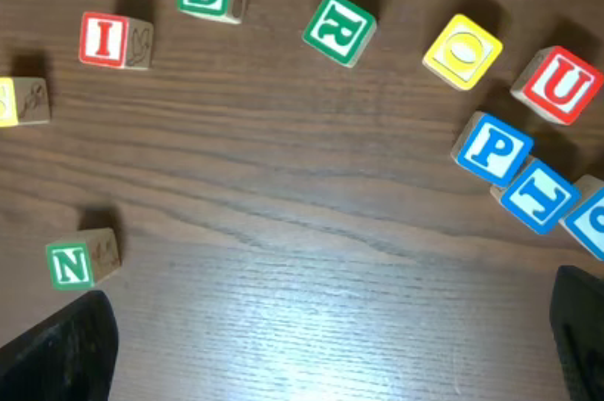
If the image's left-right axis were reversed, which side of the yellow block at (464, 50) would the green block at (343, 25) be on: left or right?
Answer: right
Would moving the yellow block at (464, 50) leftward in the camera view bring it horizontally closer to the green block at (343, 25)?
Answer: yes
